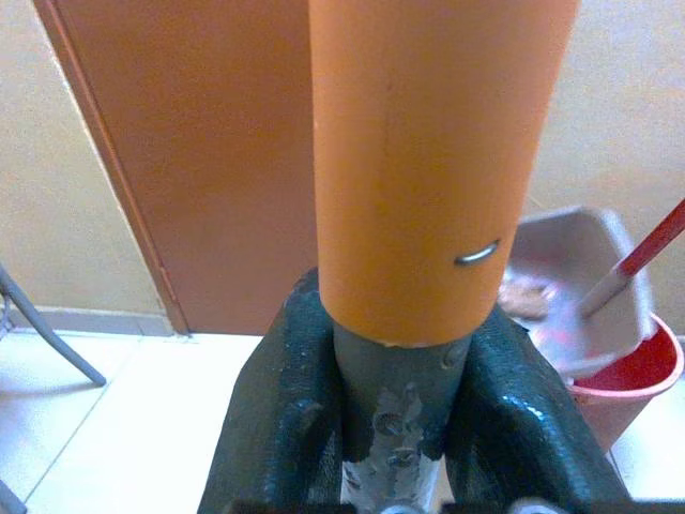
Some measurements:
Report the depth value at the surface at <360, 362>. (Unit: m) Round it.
0.06 m
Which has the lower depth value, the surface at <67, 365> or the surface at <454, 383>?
The surface at <454, 383>
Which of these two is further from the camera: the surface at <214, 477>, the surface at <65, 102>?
The surface at <65, 102>
